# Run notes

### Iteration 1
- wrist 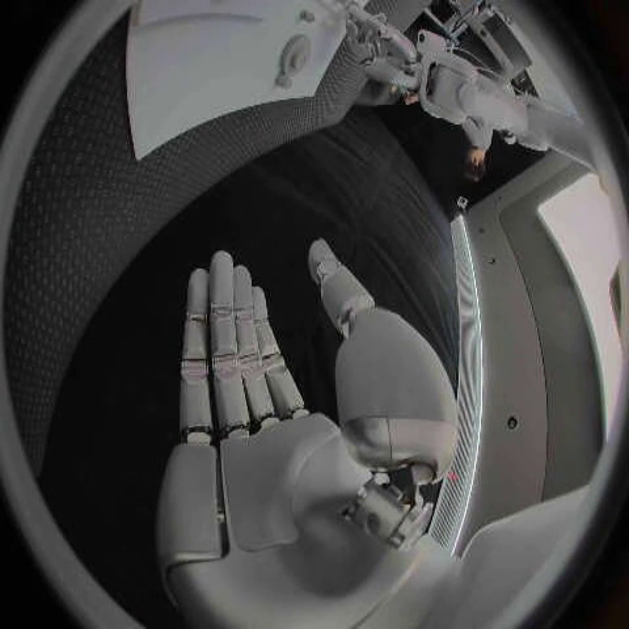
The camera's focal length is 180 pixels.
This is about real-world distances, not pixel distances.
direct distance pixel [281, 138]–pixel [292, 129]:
4.8 centimetres
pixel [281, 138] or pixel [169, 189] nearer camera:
pixel [169, 189]
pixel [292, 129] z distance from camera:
37.0 centimetres

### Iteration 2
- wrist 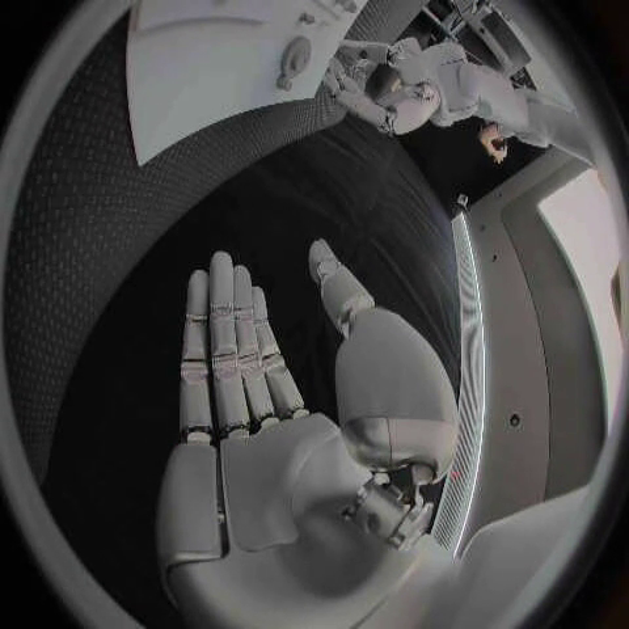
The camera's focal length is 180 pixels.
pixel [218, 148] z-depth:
20.6 centimetres
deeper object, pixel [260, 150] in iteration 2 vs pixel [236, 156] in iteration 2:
pixel [260, 150] in iteration 2
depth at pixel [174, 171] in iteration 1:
16.5 centimetres
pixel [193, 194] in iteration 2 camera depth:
22.4 centimetres
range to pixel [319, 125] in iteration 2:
47.8 centimetres
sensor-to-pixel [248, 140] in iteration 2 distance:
25.6 centimetres
